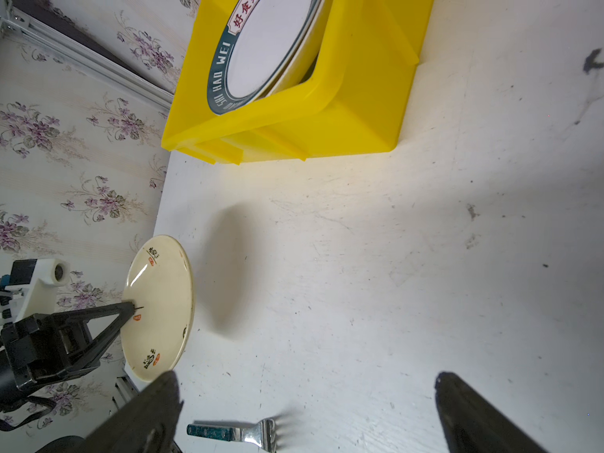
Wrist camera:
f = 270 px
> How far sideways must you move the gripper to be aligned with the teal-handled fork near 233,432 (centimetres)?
7 centimetres left
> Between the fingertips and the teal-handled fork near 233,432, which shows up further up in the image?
the fingertips
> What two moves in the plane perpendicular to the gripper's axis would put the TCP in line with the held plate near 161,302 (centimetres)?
17 centimetres left; 12 centimetres down
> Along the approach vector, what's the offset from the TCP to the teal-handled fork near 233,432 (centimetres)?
10 centimetres
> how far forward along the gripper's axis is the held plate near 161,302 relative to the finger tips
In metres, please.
0.19 metres
